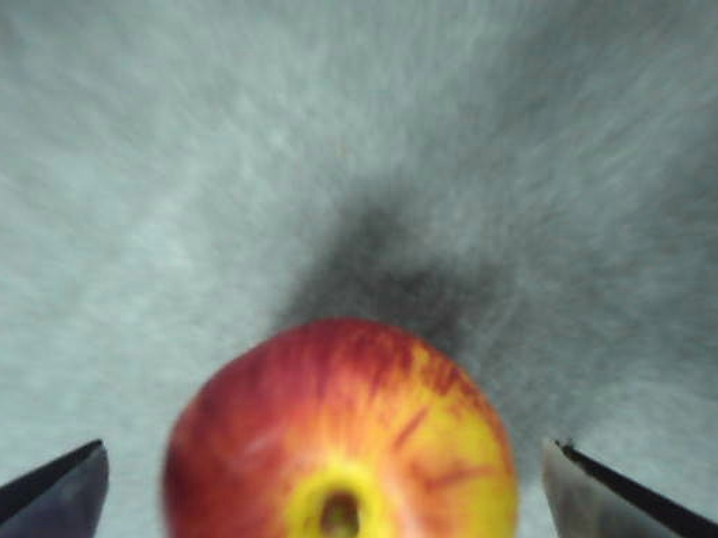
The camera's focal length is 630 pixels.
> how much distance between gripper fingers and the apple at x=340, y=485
~1.6 centimeters
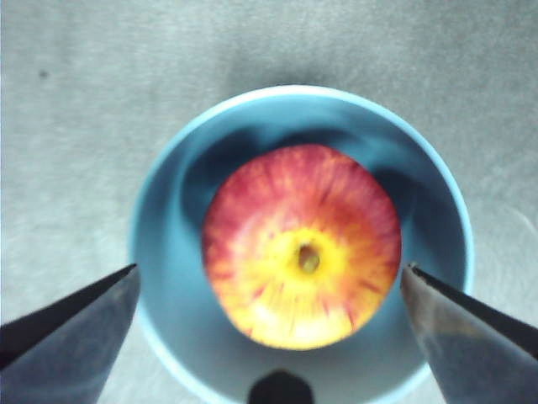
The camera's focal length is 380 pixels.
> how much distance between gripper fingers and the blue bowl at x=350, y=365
~4.3 centimeters
